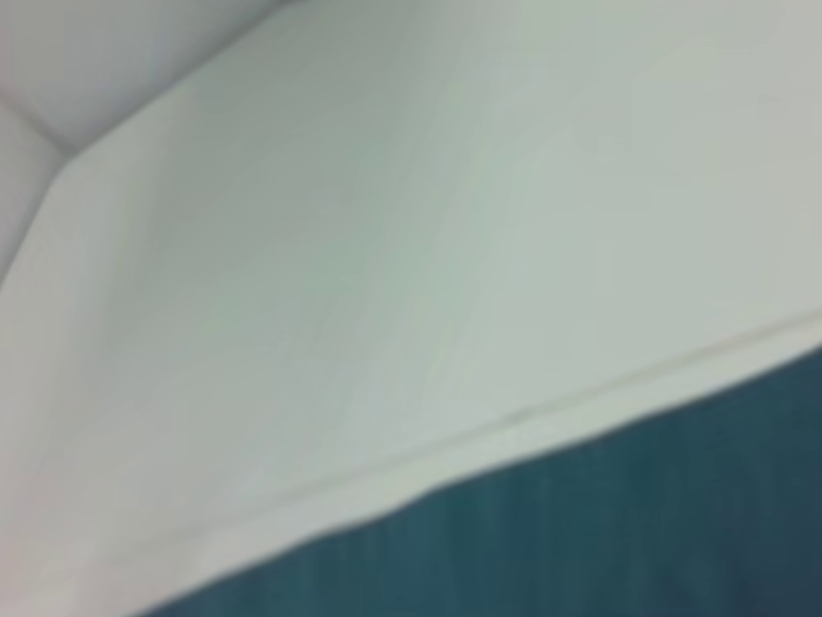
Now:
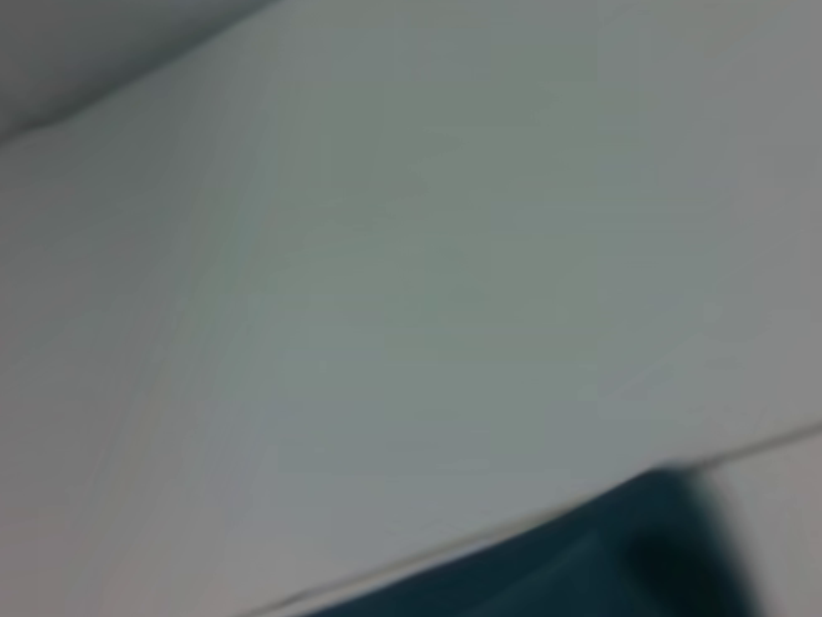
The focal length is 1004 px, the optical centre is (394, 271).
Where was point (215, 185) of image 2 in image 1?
[424, 53]
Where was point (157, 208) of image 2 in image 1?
[371, 79]
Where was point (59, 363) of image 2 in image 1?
[293, 223]
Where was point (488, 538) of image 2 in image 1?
[688, 356]
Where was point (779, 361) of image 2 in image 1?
out of view
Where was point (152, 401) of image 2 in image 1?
[377, 252]
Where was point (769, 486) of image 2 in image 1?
out of view
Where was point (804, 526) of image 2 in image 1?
out of view
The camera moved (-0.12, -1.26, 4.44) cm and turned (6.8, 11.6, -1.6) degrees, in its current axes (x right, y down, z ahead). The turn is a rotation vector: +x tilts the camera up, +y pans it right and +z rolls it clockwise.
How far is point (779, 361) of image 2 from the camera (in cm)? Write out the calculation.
Same point in image 1: out of view, so can't triangulate
Depth ≈ 36.1 cm
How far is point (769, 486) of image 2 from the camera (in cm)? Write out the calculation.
Same point in image 1: out of view, so can't triangulate
Depth ≈ 33.2 cm
